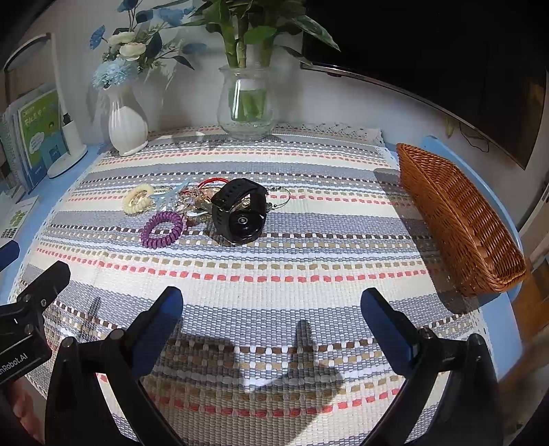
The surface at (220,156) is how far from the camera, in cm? Estimated at 35.6 cm.
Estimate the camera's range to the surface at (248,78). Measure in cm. Estimated at 30.6 cm.
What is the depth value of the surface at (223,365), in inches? It's roughly 5.5 in from the lens.
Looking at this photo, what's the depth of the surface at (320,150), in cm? Somewhere near 39.2 cm.
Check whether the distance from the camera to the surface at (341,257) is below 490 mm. yes
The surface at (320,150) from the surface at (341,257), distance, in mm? My estimate is 253 mm.
